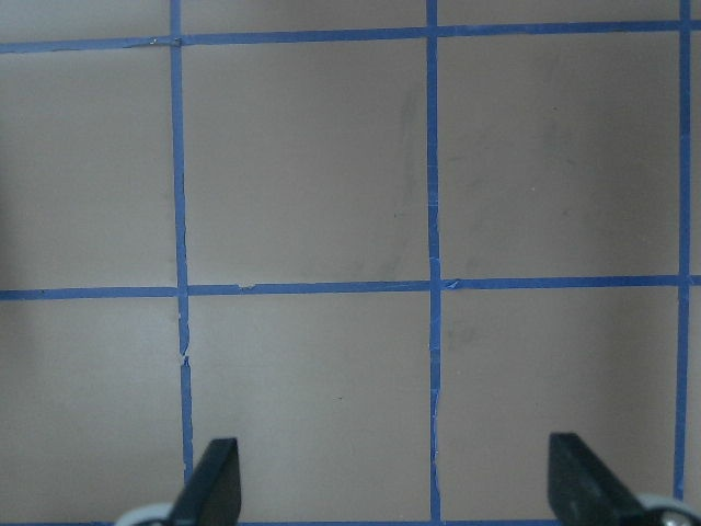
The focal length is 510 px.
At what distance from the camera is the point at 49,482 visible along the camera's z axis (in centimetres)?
50.4

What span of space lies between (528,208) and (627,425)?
0.758ft

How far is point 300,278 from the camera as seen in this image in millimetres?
489

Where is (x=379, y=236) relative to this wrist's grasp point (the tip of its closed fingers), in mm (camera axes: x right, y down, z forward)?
(14, -85, 325)

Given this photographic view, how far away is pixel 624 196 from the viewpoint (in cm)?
47.8

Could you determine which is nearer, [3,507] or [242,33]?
[242,33]

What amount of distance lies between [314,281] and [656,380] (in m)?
0.34

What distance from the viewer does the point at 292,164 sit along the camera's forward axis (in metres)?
0.48

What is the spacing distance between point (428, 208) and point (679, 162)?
0.24m

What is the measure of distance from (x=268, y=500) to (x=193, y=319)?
0.635 feet

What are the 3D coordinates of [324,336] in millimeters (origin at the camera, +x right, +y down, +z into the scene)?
(-26, 70, 491)

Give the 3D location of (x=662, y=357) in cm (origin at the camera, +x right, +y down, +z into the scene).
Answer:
(29.7, 8.9, 48.5)

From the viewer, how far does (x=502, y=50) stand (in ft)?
1.55

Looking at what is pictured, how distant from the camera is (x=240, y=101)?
48.0cm

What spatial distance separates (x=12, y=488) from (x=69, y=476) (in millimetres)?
61

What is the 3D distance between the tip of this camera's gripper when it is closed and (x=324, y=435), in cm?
35.6

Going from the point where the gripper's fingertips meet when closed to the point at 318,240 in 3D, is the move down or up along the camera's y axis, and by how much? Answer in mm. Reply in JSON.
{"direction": "up", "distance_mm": 81}

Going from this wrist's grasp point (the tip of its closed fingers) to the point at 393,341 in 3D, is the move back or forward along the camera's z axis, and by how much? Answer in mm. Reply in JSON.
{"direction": "forward", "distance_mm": 330}

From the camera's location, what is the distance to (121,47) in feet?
1.57

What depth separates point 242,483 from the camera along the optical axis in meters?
0.50

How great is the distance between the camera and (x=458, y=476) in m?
0.50

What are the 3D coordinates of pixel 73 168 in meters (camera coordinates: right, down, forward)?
(-0.267, -0.093, 0.487)

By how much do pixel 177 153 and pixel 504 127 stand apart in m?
0.31
